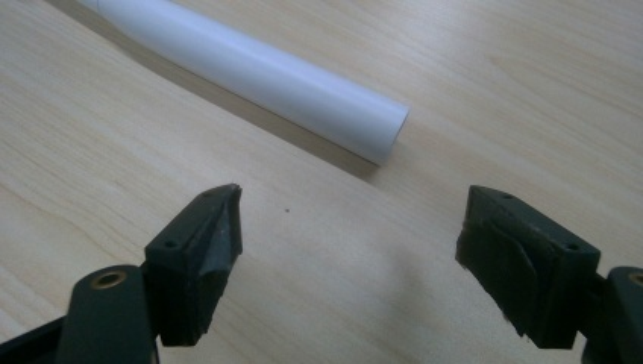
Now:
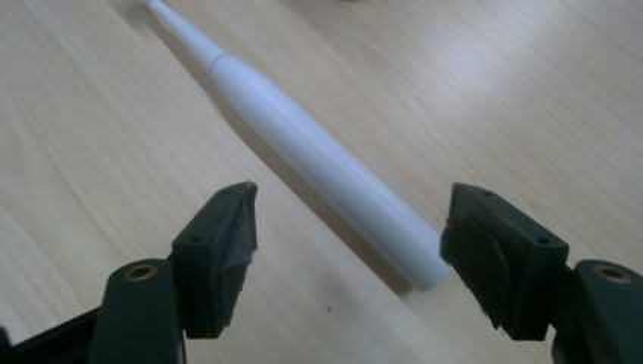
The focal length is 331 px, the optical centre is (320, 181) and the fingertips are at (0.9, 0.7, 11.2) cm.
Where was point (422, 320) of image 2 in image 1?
[392, 196]
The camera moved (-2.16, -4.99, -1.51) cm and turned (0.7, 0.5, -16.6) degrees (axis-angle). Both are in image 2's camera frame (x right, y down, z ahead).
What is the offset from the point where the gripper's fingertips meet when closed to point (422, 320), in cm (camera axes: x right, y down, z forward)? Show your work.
In image 1: (392, 196)
Lens distortion: small
Without the rotation = (392, 196) rotated by (-0.7, -0.5, 16.6) degrees = (381, 219)
Shift in y = 219 - 320 = -101 px
Pixels from centre = 219 - 181 = 38 px
Depth = (focal length * move down - pixels from centre * move ahead) / shift = (331 * (-4.99) - 38 * (-1.51)) / (-101) = (-1651.69 - (-57.38)) / (-101) = -1594.31 / (-101) = 15.8 cm
Right of the camera = (x - centre x) * depth / focal length = (422 - 320) * 15.8 / 331 = 4.9 cm
Down from the camera = (y - centre y) * depth / focal length = (320 - 181) * 15.8 / 331 = 6.6 cm
From the fingertips = (right, down, depth) - fingertips = (4.9, 6.6, 15.8) - (0.9, 0.7, 11.2) = (4.0, 5.9, 4.6) cm
Is that point where the fingertips would close? no
